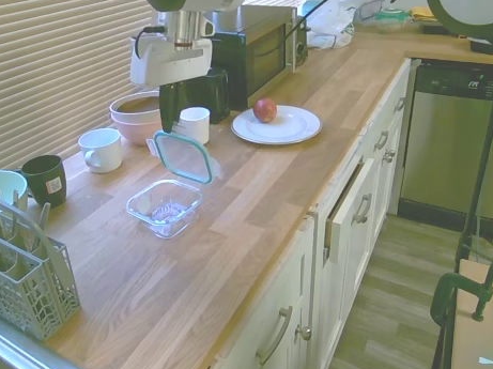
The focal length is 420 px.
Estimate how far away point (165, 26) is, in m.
0.701
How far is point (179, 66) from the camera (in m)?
0.750
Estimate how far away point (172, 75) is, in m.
0.740
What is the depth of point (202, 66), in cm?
81.6
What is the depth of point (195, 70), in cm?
79.6
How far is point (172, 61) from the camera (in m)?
0.730
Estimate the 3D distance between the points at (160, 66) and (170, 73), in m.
0.031
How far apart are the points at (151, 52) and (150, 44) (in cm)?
1.4
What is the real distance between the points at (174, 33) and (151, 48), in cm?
5.5
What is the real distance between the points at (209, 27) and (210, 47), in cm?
4.9
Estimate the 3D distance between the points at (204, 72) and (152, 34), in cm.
16.6
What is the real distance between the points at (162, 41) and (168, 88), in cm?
9.2
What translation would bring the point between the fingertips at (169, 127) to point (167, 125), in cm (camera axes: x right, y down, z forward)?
-0.3, -0.4, -1.0
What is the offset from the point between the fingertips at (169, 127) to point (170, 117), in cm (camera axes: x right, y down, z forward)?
0.5, -1.9, -2.4
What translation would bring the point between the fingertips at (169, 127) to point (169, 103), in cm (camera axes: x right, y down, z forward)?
0.4, -4.4, -3.7
